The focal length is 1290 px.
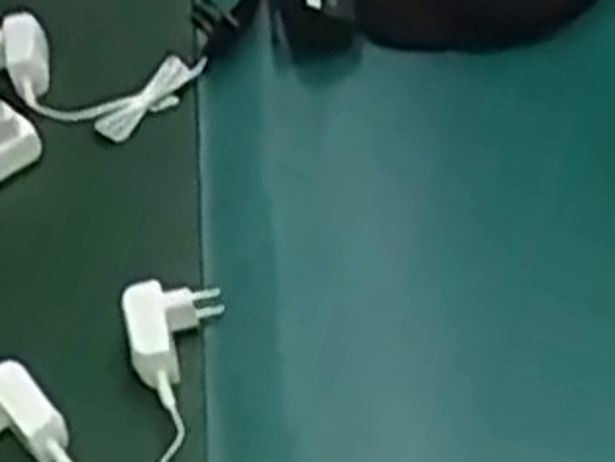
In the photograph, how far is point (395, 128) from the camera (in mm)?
1011

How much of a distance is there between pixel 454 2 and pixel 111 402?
423 mm

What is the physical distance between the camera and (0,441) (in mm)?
774

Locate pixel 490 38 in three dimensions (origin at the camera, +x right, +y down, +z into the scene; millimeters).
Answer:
(141, -148, 1013)

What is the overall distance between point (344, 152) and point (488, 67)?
130 mm

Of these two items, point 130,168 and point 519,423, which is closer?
point 519,423

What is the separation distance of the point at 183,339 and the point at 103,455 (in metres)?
0.105

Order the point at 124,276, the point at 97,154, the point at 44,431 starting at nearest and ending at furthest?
the point at 44,431
the point at 124,276
the point at 97,154

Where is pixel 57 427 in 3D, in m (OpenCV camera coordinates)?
(-0.149, 0.117, 0.763)

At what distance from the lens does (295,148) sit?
104.3 centimetres

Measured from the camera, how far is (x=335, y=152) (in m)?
1.034

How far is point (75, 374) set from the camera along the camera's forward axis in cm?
79.3

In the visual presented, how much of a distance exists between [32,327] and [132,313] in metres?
0.083

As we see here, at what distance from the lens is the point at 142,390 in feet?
2.598

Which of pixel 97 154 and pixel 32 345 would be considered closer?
pixel 32 345

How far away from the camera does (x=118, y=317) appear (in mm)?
821

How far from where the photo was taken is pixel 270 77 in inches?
40.80

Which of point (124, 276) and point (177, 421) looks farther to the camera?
point (124, 276)

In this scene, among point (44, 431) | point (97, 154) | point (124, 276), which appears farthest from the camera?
point (97, 154)

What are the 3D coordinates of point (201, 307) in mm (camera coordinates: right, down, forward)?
(-68, 49, 830)

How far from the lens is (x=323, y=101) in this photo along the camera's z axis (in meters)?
1.025

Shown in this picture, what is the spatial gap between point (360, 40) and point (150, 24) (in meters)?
0.195

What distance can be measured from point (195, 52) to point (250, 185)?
0.381 ft
